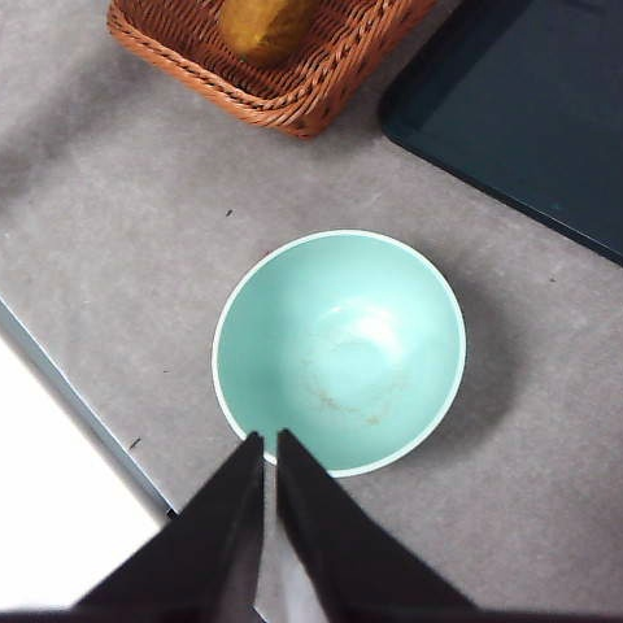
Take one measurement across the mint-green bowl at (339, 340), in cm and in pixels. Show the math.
Real size ≈ 11.9 cm
Edge pixels: (218, 324), (459, 377)
Size in pixels = √((459 − 218)² + (377 − 324)²) = 247 px
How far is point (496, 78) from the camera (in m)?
0.35
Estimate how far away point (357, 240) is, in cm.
29.5
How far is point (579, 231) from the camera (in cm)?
30.2
